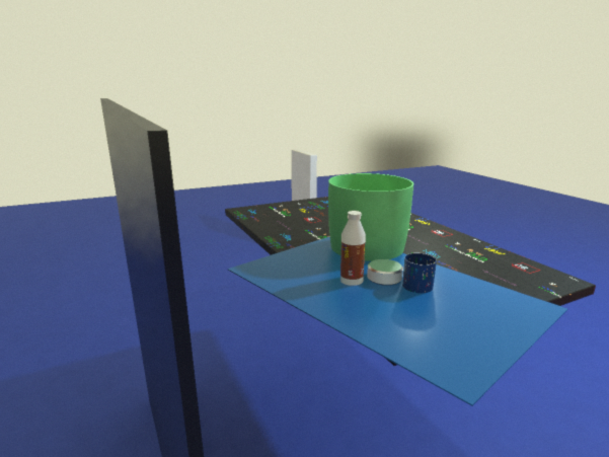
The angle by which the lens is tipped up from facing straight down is 71°.
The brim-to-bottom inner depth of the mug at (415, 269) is 2.6 in.
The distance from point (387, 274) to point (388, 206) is 7.5 in.
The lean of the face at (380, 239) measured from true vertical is 5°.
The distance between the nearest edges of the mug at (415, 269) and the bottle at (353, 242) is 3.7 in.
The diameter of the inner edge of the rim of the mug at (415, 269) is 2.7 in.
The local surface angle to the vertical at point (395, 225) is 3°.
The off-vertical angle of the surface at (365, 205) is 1°.
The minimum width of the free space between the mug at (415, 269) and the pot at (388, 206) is 4.3 in.
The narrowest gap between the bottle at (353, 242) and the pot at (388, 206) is 3.6 in.
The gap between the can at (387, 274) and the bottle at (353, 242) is 0.5 in.
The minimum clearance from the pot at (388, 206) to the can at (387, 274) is 2.4 in.
